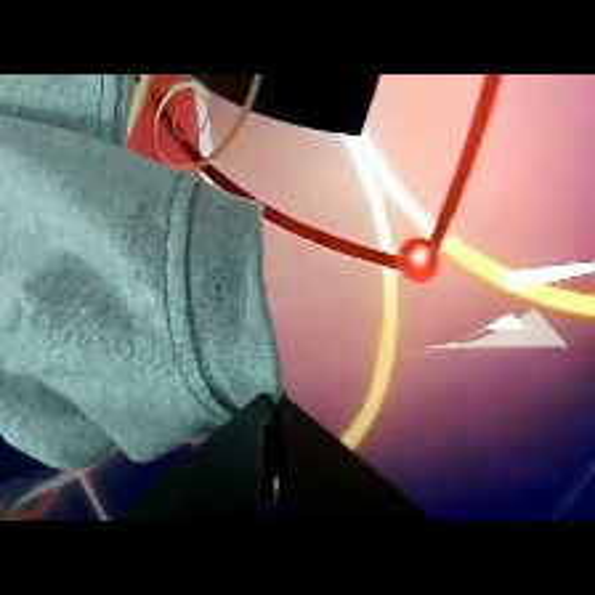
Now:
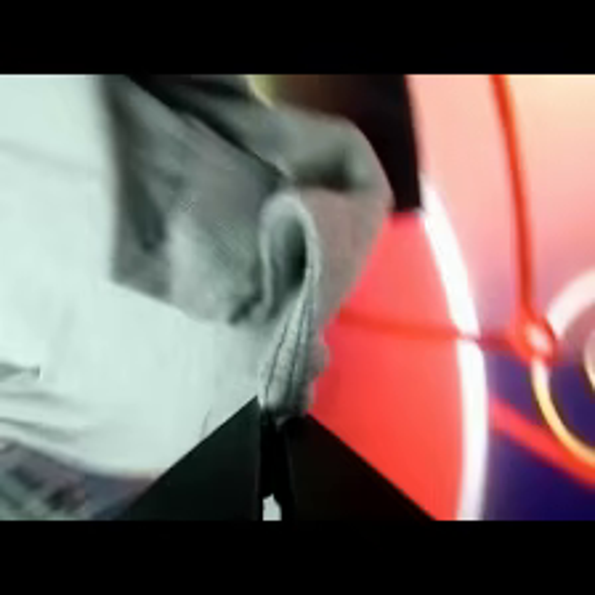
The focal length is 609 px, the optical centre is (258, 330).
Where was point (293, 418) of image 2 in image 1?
on the gripper
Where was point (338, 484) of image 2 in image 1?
on the gripper
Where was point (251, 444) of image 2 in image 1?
on the gripper
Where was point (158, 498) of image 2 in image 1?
on the gripper
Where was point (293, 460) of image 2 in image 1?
on the gripper
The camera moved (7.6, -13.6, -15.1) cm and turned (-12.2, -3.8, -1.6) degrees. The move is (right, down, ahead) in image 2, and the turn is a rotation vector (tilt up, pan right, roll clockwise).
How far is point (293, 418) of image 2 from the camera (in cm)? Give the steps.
In image 1: it moves with the camera, so can't triangulate
Depth by eye ≈ 14.3 cm
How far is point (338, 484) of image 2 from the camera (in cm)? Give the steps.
In image 1: it moves with the camera, so can't triangulate
Depth by eye ≈ 11.0 cm
